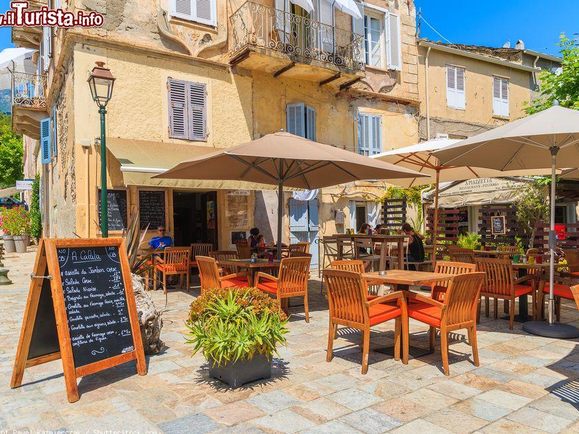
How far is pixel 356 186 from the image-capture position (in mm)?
13772

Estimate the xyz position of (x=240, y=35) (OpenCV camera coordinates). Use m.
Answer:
(-1.21, -4.46, 11.55)

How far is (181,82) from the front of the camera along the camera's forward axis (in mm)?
11051

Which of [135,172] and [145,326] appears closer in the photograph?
[145,326]

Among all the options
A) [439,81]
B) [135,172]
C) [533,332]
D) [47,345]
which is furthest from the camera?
[439,81]

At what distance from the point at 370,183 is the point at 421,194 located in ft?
5.47

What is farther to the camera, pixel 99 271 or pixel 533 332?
pixel 533 332

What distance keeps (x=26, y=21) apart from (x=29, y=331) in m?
12.8

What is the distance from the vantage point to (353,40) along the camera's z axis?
1338cm

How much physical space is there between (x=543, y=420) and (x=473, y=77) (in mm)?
15110

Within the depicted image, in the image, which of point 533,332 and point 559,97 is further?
point 559,97

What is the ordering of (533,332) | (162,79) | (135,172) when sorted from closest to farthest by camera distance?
(533,332), (135,172), (162,79)

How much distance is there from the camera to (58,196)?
12.7m

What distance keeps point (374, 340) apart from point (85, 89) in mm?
8131

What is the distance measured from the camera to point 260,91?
12267 millimetres

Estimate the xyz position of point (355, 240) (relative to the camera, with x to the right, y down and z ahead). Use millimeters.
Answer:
(1281, 459, 9041)

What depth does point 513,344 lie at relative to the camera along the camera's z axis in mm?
5098

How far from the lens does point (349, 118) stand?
45.4ft

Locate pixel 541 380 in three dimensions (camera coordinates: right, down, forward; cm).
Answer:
(215, 139, 394)

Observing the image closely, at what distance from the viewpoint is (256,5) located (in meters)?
11.8

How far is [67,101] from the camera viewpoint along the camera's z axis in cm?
1065

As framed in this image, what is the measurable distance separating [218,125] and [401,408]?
924 centimetres

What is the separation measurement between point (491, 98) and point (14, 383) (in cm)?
1670
